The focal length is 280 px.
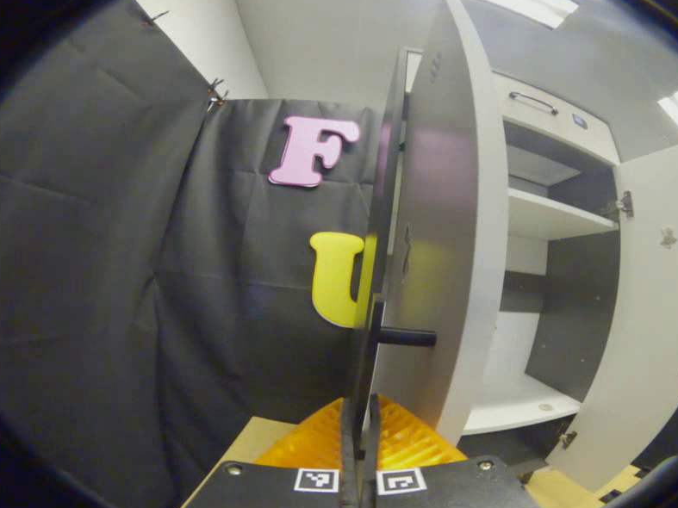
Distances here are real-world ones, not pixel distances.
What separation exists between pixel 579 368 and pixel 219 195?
1166 millimetres

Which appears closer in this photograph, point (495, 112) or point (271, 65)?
point (495, 112)

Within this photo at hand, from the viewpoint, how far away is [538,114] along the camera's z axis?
362 millimetres

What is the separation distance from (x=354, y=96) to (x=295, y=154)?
1806 mm

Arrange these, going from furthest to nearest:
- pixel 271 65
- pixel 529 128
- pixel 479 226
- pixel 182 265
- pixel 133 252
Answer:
1. pixel 271 65
2. pixel 182 265
3. pixel 133 252
4. pixel 529 128
5. pixel 479 226

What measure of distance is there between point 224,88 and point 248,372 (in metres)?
1.337

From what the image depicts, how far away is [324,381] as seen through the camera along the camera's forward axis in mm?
807

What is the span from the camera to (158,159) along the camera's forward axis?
0.676 metres

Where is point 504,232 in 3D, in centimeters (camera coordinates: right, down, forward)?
(7.5, -1.2, 10.9)

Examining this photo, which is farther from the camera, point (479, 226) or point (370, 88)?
point (370, 88)

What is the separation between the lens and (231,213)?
82.1 cm

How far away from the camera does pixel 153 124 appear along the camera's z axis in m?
0.612

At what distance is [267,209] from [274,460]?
0.828 meters

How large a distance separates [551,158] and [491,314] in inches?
23.53

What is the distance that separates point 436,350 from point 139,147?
878mm

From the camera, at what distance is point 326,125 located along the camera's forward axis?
0.915 metres

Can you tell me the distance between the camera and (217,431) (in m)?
0.757

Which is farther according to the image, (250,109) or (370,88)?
(370,88)

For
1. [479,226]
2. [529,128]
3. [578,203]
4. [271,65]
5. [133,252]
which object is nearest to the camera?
[479,226]

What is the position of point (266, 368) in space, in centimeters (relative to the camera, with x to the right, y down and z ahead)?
(-24.1, 42.0, 80.1)

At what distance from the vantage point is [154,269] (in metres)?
0.718

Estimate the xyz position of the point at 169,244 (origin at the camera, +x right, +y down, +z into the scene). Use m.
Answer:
(-0.547, -0.040, 0.765)

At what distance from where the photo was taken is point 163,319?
0.735 meters
